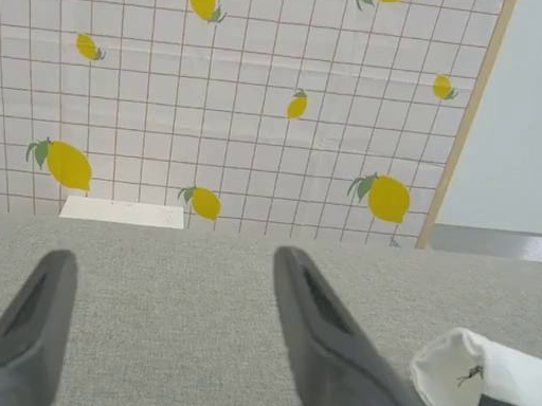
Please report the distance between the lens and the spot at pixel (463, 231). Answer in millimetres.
1330 millimetres

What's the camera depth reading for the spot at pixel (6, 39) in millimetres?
792 millimetres

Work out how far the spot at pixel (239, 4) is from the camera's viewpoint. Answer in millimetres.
843 millimetres

